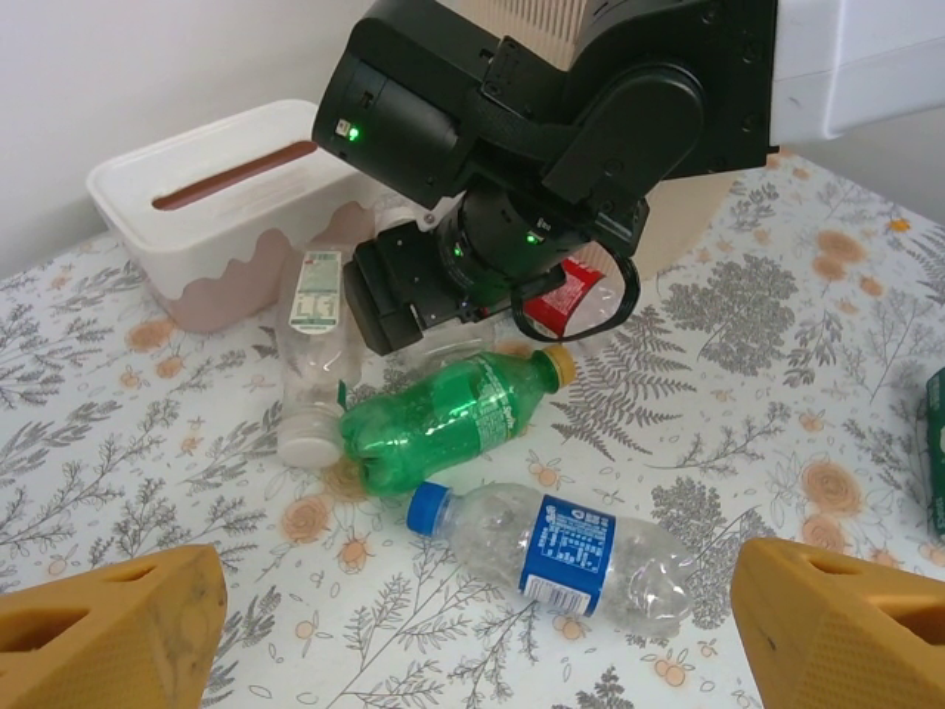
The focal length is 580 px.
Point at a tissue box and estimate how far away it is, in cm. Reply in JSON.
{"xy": [208, 206], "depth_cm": 40.5}
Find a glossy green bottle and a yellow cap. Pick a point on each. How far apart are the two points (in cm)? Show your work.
Glossy green bottle: pixel (461, 412), depth ~ 35.1 cm
Yellow cap: pixel (555, 353), depth ~ 39.8 cm
Difference in the image plane ~ 7.3 cm
Depth difference = 39.8 - 35.1 = 4.7 cm
Total distance = sqrt(difference in the image plane**2 + depth difference**2) = sqrt(7.3**2 + 4.7**2) = 8.7 cm
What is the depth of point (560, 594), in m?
0.304
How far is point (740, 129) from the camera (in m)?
0.193
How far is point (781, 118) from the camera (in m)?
0.188
